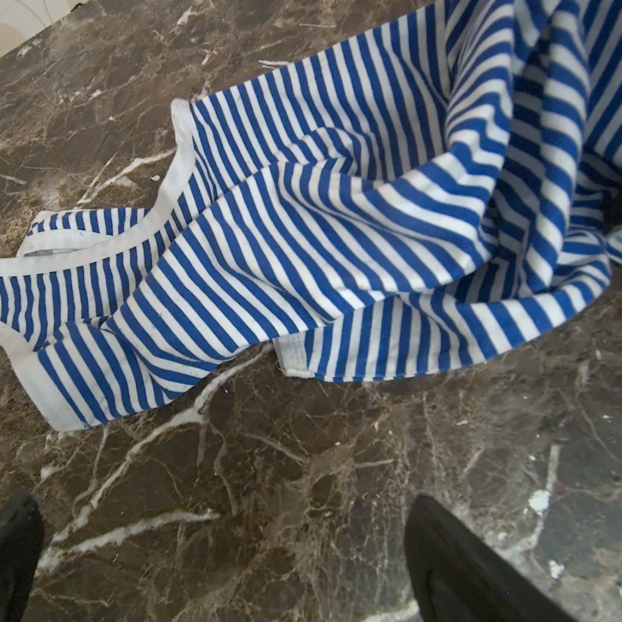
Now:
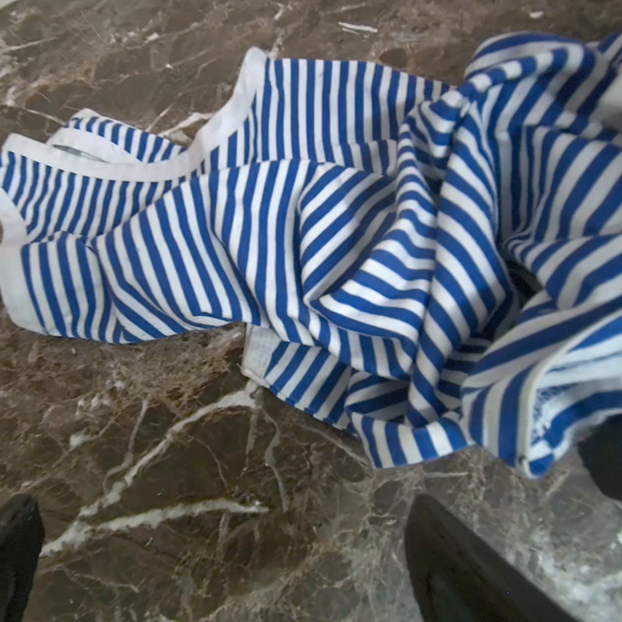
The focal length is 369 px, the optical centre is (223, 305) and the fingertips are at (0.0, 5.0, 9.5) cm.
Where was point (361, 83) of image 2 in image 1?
[275, 90]
